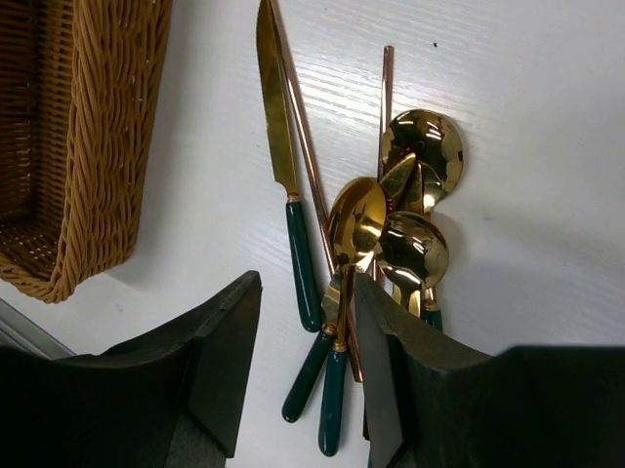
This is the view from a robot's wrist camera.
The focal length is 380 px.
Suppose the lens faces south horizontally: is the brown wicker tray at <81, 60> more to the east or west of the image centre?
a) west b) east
b
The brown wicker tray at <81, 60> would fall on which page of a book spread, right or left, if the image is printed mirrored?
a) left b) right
b
